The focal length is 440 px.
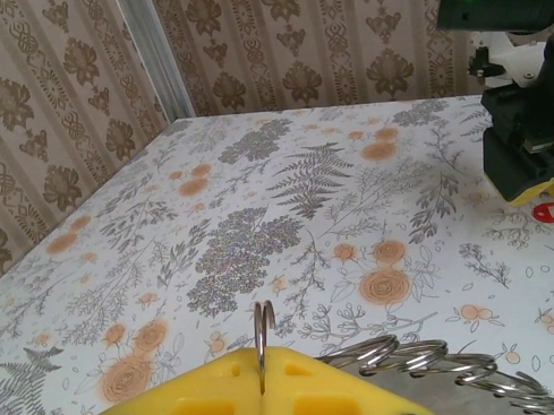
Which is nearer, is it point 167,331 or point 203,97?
point 167,331

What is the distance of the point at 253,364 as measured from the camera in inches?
3.20

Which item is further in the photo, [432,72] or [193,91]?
[193,91]

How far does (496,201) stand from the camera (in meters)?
0.409

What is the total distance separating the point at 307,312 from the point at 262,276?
0.212ft

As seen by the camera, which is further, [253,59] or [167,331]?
[253,59]

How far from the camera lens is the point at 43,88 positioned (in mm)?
606

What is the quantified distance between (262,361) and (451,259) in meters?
0.320

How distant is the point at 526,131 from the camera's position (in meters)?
0.295

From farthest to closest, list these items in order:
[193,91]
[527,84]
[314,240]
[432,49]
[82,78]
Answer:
[193,91], [82,78], [432,49], [314,240], [527,84]

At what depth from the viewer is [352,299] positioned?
35.8 centimetres

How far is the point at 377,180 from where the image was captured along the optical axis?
48.4 cm

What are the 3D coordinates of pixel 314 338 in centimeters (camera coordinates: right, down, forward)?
(2.8, 9.9, 33.6)

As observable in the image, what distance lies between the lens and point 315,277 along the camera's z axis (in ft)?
1.275

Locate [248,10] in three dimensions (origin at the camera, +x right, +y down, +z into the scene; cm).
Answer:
(-4.5, -30.8, 68.6)

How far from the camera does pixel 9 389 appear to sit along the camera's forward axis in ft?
1.206

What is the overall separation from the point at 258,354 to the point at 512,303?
0.292 metres

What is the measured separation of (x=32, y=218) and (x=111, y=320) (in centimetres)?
27.8

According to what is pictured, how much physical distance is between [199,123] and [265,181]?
27.1 cm

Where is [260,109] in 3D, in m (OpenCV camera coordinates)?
(-0.031, -0.177, 0.793)

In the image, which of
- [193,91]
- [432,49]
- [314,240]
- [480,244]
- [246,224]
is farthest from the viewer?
[193,91]

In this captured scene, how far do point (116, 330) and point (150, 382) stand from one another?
0.078m

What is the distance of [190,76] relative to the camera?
807mm
